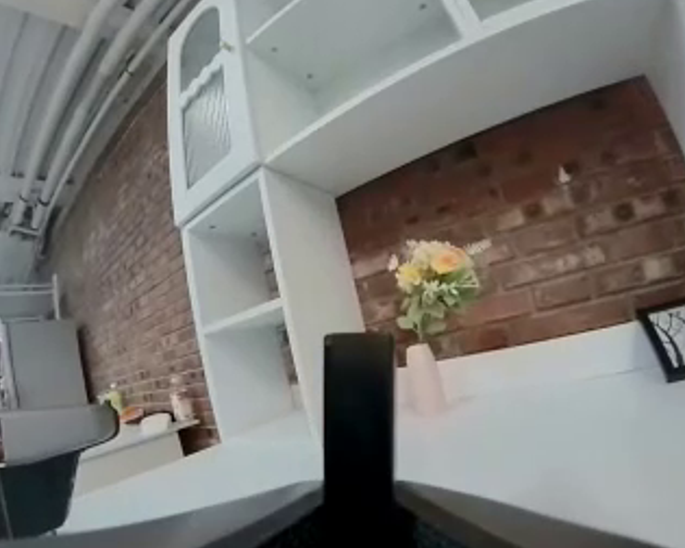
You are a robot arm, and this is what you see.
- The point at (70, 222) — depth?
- Its depth is about 2336 millimetres.
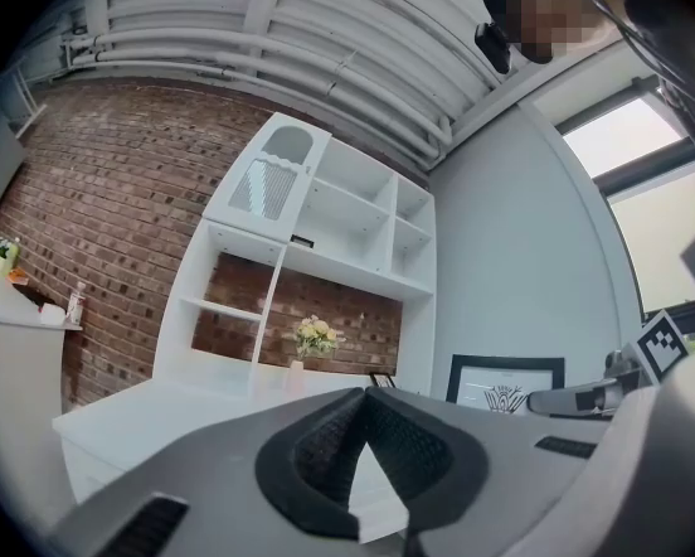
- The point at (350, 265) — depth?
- Its depth is about 700 millimetres.
